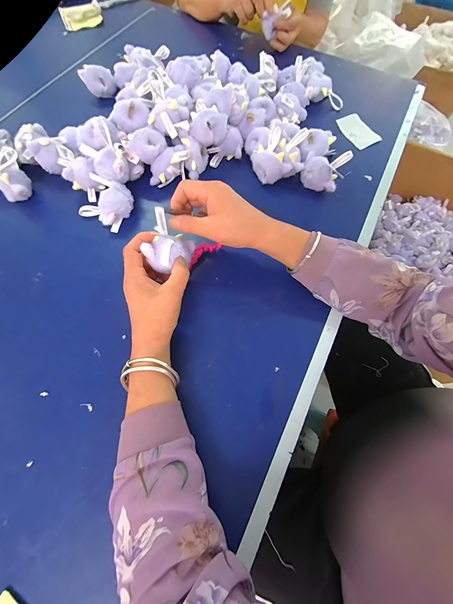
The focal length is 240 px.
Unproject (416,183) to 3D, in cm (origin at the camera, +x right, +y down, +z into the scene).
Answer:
(74.4, -46.6, 95.9)

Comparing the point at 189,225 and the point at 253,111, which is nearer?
the point at 189,225

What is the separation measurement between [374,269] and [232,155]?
0.33 m

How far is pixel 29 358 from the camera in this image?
0.33m

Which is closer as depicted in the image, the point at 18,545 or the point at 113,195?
the point at 18,545

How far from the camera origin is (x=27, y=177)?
416 millimetres

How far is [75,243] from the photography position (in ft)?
1.31

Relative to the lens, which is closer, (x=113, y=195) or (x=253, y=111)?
(x=113, y=195)

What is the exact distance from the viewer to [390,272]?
12.42 inches

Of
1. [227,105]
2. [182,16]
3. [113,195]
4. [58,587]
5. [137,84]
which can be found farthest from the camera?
[182,16]

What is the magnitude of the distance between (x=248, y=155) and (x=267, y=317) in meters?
0.31

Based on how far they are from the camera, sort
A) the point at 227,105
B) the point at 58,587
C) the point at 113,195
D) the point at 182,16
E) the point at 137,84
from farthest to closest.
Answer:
the point at 182,16 > the point at 137,84 > the point at 227,105 > the point at 113,195 > the point at 58,587

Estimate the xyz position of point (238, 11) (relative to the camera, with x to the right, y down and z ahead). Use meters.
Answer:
(0.028, -0.656, 0.553)

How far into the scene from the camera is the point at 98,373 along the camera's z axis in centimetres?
32.7

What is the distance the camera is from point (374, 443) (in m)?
0.44

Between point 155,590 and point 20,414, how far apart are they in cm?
24.7

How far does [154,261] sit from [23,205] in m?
0.31

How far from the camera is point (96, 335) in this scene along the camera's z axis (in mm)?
346

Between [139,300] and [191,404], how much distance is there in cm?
14.4

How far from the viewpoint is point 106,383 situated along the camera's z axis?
0.32m

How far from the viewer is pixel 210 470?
0.917 feet

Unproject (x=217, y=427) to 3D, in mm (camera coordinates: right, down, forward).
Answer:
(-11, 155, 301)

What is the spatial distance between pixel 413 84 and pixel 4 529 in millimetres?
1047
